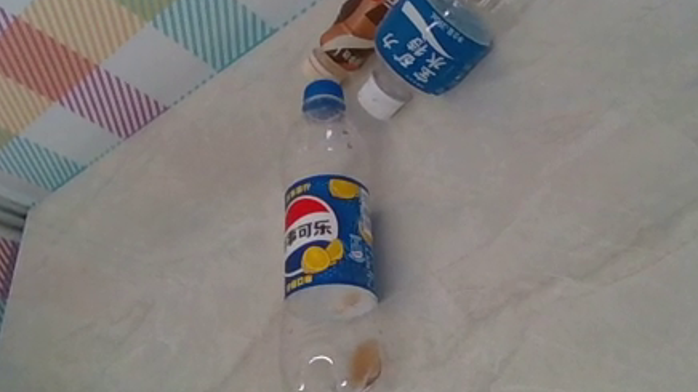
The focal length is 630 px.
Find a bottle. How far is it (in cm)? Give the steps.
Position in the image: (327, 346)
Edges: (316, 80), (332, 390)
Size in pixels = √((332 − 316)² + (390 − 80)²) = 310 px
Physical size ≈ 21.8 cm
Distance from the camera = focal length × physical size / size in pixels = 630 × 21.8 / 310 = 44.3 cm
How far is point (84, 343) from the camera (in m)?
0.629
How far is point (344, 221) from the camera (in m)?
0.385
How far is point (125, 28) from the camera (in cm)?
62.0
